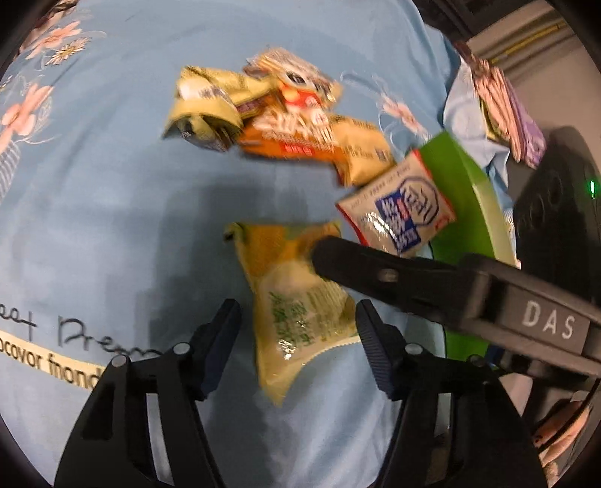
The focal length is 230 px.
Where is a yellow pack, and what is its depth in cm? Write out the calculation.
Pixel: (303, 314)
Edge pixels: (253, 315), (347, 293)
Apparent size = √((347 - 253)² + (315 - 293)²) = 97 px
Physical size ≈ 4.9 cm
Depth = focal length × physical size / apparent size = 230 × 4.9 / 97 = 11.6 cm
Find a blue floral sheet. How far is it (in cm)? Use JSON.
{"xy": [115, 259], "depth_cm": 9.4}
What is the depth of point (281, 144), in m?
0.14
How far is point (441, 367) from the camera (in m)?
0.06
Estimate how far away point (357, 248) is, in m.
0.09
